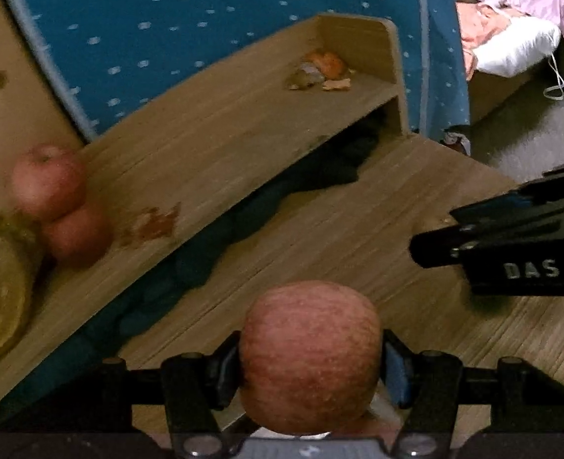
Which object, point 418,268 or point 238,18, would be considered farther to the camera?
point 238,18

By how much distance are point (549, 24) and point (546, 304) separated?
1.806 metres

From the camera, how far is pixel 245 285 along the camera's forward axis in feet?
1.073

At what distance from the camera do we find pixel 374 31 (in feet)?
1.081

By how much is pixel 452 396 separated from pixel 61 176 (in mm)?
288

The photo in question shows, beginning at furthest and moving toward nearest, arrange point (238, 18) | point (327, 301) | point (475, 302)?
point (238, 18) > point (475, 302) > point (327, 301)

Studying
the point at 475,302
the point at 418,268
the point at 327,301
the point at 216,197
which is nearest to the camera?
the point at 327,301

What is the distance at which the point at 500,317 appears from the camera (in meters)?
0.233

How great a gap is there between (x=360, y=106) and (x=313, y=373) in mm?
299

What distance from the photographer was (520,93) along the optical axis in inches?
58.58

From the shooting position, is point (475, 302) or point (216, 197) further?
point (216, 197)

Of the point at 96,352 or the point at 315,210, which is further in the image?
the point at 315,210

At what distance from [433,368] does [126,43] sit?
0.348 meters

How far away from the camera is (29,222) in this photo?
10.77 inches

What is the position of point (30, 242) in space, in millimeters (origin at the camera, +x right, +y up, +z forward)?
(-228, -8, 278)

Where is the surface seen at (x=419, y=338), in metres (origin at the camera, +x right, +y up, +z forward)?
(0.099, -0.079, 0.246)

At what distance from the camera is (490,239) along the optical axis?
11.2cm

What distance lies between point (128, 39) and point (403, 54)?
1.135ft

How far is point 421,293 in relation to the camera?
10.60 inches

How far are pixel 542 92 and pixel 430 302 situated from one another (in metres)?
1.880

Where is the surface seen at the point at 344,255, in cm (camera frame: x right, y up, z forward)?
(5.4, -2.2, 31.6)

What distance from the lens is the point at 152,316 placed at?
323 mm

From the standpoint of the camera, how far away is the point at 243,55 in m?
0.362
